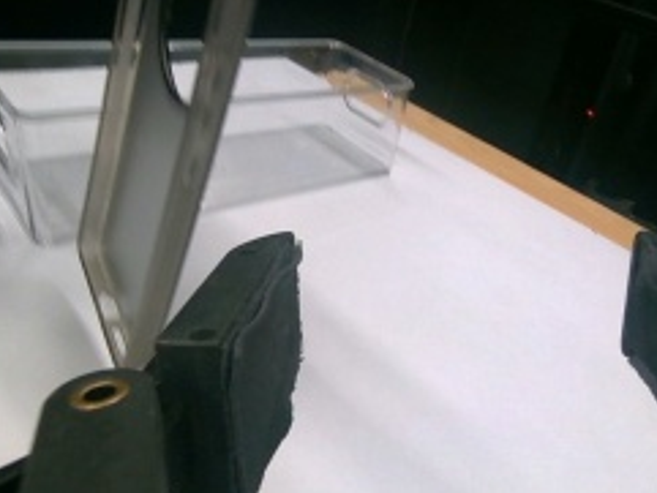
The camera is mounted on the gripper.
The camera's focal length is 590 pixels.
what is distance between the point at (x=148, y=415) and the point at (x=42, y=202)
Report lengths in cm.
28.9

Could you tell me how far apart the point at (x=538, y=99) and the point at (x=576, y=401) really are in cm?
134.3

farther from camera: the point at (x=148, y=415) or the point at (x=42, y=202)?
point at (x=42, y=202)

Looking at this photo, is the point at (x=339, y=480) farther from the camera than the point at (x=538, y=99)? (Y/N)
N

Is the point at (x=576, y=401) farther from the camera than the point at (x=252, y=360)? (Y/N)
Y

